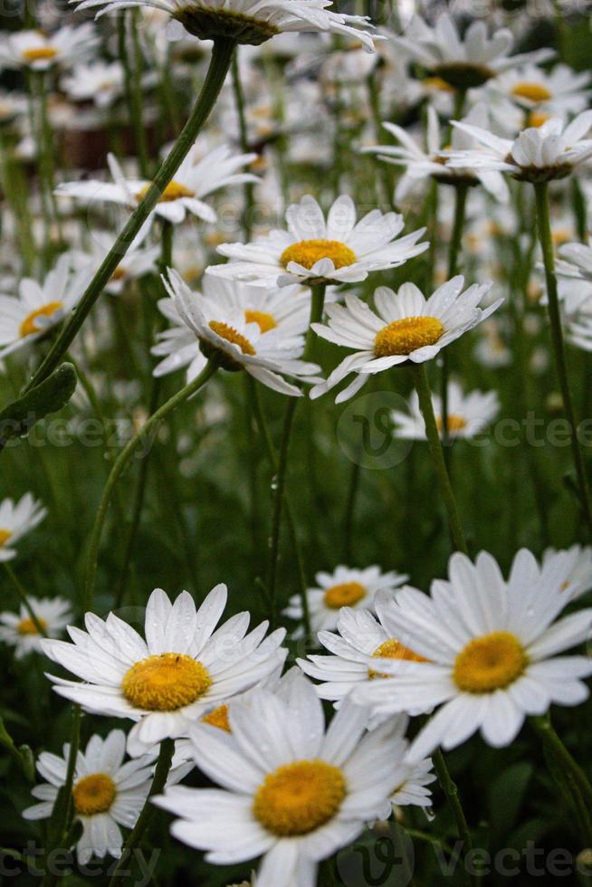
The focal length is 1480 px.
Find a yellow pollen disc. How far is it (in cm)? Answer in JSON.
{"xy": [299, 797], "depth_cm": 32.6}
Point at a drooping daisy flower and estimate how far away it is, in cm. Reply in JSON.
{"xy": [165, 664], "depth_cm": 37.7}
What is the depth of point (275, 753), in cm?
34.0
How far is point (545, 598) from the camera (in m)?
0.340
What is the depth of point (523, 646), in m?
0.339
